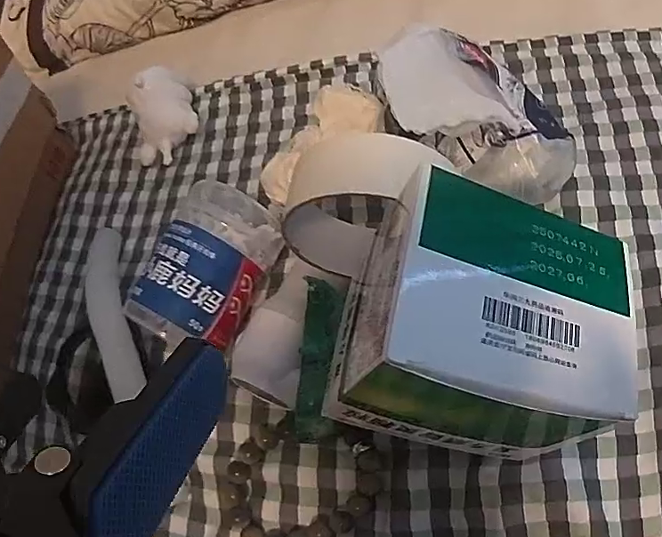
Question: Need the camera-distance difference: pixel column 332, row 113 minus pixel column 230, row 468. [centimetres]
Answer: around 4.4 centimetres

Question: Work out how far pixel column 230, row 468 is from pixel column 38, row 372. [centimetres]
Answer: around 16.4 centimetres

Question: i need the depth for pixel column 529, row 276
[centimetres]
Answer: around 16.0 centimetres

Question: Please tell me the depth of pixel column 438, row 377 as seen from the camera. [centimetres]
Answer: around 14.1 centimetres

